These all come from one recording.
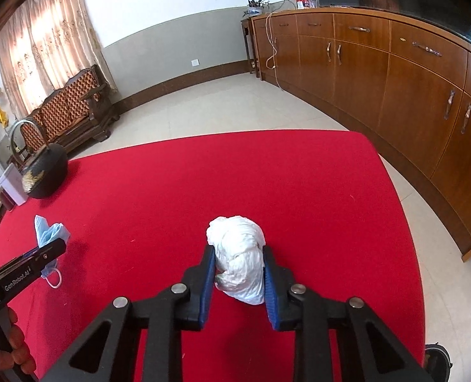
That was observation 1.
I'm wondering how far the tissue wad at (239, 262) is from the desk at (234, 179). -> 4.5 inches
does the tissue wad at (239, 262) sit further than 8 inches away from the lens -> no
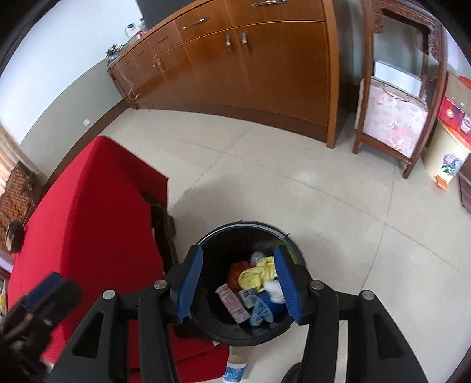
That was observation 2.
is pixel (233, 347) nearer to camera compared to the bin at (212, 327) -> no
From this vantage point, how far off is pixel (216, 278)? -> 17.0 inches
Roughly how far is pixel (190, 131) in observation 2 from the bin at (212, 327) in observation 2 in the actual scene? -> 43.4 inches
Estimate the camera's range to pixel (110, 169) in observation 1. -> 10.8 inches
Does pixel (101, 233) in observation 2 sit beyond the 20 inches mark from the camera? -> no
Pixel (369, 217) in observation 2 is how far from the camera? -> 20.3 inches
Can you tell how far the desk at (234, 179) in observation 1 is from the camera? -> 7.8 inches
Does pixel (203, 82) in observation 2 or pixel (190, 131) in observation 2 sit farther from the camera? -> pixel (190, 131) in observation 2
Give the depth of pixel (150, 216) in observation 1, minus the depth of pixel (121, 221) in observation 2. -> -5.8 inches
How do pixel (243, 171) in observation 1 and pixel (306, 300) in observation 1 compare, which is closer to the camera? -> pixel (306, 300) in observation 1
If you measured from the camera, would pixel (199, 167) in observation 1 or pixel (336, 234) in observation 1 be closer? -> pixel (336, 234) in observation 1
